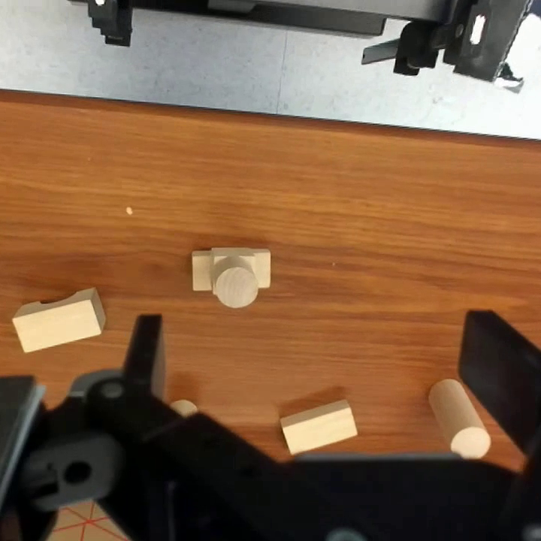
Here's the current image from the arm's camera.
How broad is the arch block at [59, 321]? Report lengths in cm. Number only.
3.4
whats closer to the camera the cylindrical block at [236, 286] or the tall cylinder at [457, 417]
cylindrical block
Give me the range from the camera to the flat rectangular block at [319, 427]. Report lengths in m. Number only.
0.518
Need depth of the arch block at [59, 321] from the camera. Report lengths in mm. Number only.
427
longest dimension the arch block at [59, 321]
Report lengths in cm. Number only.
6.7
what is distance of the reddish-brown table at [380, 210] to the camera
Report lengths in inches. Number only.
17.8
